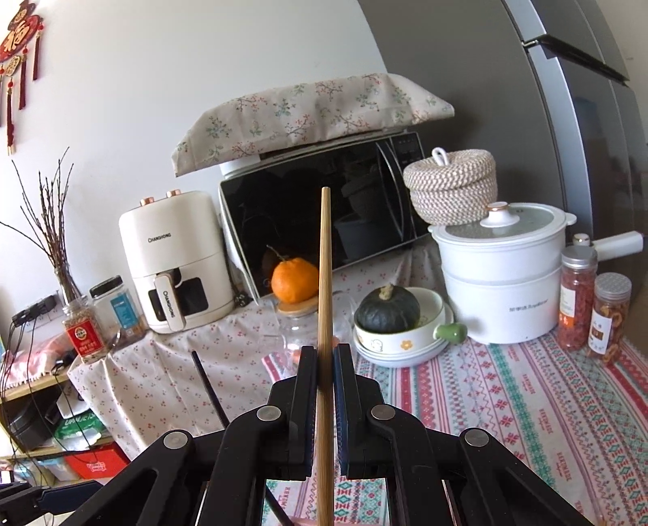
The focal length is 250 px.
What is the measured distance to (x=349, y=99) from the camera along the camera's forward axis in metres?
0.547

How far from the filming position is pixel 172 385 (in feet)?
1.971

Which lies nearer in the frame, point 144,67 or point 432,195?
point 432,195

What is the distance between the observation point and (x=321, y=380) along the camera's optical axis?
0.362 ft

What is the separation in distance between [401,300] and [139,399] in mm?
628

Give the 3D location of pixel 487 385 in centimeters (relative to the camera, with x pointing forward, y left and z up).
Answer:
(35.1, -22.5, -15.8)

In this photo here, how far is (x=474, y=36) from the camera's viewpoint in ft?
1.594

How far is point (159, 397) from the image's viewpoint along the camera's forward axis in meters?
0.588

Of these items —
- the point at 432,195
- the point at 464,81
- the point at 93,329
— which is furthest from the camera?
the point at 464,81

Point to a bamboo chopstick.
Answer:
(324, 308)

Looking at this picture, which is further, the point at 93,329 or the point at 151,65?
the point at 151,65

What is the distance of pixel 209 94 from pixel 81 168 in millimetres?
473

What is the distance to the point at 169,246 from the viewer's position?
569 mm

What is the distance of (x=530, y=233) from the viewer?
0.338 metres

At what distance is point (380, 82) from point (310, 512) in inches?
29.89

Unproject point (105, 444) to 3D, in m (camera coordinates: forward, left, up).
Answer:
(0.625, 0.684, -0.537)

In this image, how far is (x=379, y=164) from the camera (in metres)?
0.619
